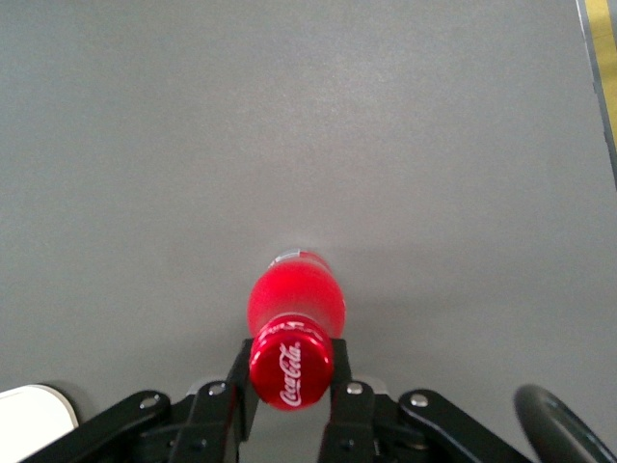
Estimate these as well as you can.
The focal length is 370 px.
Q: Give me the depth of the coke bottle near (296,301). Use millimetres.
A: Around 159 mm
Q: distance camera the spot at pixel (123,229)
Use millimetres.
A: Around 303 mm
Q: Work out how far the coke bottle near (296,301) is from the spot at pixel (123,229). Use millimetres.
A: Around 208 mm
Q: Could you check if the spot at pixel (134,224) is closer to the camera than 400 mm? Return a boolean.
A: True
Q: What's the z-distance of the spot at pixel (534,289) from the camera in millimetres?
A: Around 296 mm
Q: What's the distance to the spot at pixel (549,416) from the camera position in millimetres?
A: Around 287 mm
